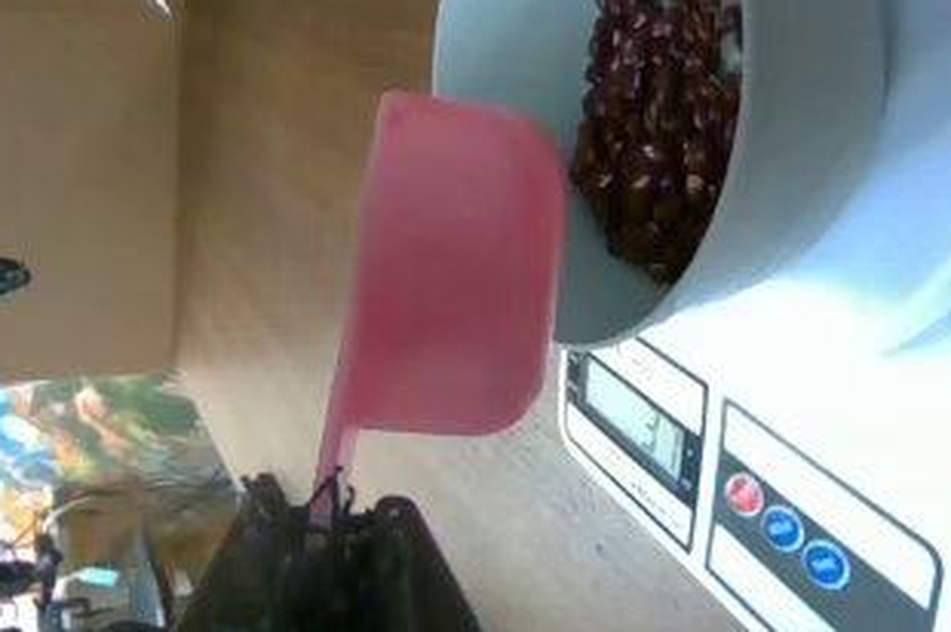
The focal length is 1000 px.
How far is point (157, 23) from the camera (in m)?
0.993
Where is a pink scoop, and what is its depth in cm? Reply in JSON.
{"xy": [443, 354], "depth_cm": 10.9}
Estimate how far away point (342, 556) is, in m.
0.081
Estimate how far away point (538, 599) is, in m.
0.390
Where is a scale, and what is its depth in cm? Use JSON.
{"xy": [820, 427], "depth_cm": 23.1}
